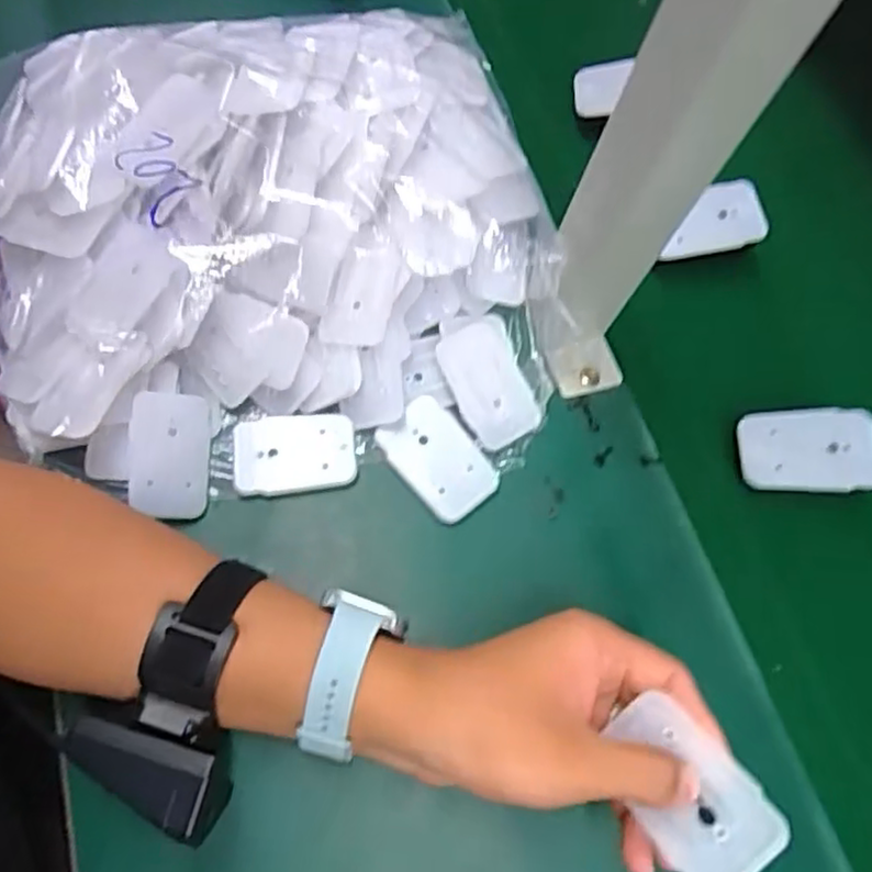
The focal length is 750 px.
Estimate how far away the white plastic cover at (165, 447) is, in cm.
41.4
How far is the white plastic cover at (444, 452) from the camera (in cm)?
42.4
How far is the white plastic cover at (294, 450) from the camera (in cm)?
42.2
